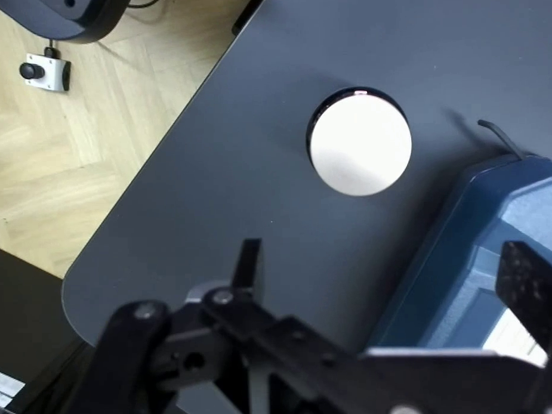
Pixel [204, 312] has a depth from the camera of 11 cm.
From the viewpoint of this photo, pixel [459, 34] is 32 cm away.
Going straight from pixel [535, 357] to pixel [204, 312] covers 27 cm.
The image puts pixel [112, 232] at a depth of 40 cm.
